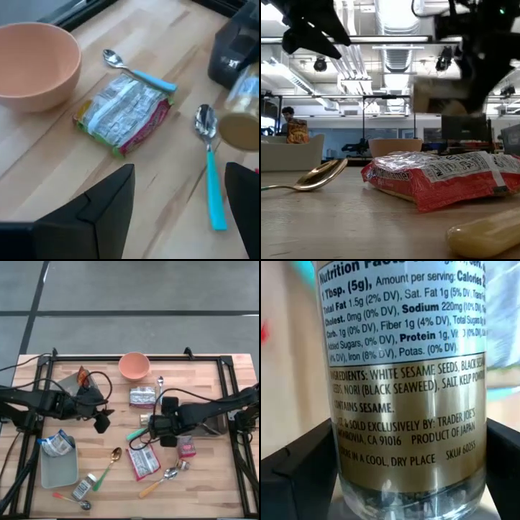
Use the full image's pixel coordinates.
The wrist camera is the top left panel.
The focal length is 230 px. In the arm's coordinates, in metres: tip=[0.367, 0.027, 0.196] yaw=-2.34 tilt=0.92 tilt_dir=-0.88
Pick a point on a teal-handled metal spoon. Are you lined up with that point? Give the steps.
Teal-handled metal spoon: at (209, 173)
Where the gripper would land if it went straight down: (145, 237)
Error right in the picture ≈ 0.089 m
Error up in the picture ≈ 0.085 m
Picture right, in the arm's axes = (cos(yaw), sin(yaw)) = (cos(-2.34), sin(-2.34)) = (-0.696, -0.718)
Picture up, in the arm's axes = (-sin(yaw), cos(yaw)) = (0.718, -0.696)
Move = error right × picture right + error up × picture up = 0.089 × (-0.696, -0.718) + 0.085 × (0.718, -0.696) = (-0.001, -0.123) m
Target = tip + move = (0.367, 0.027) + (-0.001, -0.123) = (0.366, -0.096) m
Length of the move = √((-0.001)² + (-0.123)²) = 0.123 m
Lined up (within 0.02 m)? 0.123 ≥ 0.02, so no
